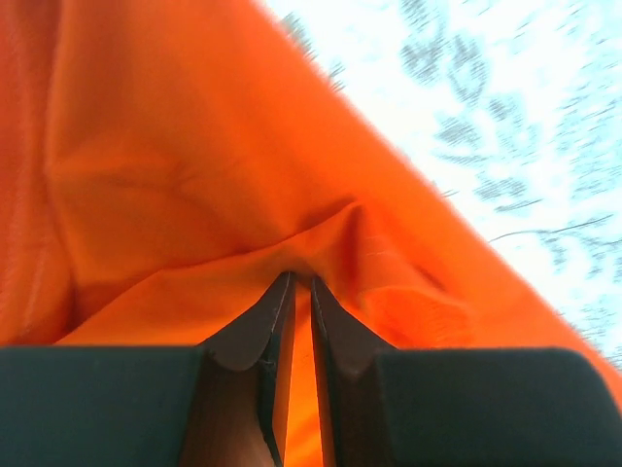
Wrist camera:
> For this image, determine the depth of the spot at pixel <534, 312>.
The spot at pixel <534, 312> sits about 8 in away.
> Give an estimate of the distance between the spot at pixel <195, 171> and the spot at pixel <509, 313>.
I'd say 7 in.
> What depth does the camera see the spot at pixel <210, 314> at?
I'd say 6 in.
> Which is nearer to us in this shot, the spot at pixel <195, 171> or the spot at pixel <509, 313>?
Closer: the spot at pixel <195, 171>
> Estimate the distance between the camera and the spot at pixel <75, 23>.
The camera is 4 in from the spot at pixel <75, 23>.
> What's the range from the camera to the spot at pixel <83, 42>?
I'd estimate 4 in.
